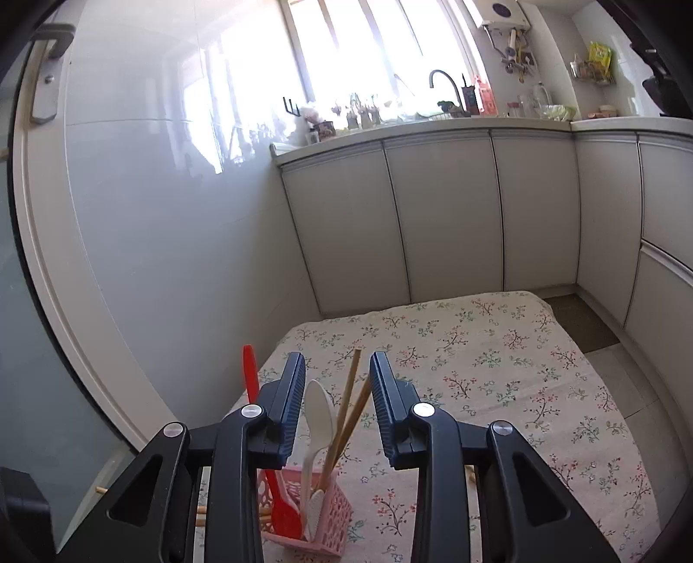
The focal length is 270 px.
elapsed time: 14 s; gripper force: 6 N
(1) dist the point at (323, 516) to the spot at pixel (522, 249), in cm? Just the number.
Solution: 106.2
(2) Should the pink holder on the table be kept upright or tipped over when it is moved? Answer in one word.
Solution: Upright
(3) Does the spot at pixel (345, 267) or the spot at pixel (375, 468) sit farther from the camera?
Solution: spot at pixel (345, 267)
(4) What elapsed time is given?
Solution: The elapsed time is 14 s.
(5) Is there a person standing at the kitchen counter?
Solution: No, nobody is there.
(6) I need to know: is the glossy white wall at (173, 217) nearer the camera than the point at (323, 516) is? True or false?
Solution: false
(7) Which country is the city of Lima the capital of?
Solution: Peru
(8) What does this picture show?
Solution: A two-fingered gripper is in front of a table with a floral cloth and a pink holder of utensils, in a kitchen with pale cabinets and a bright window.
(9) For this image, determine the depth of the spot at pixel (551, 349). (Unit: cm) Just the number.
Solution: 33.6
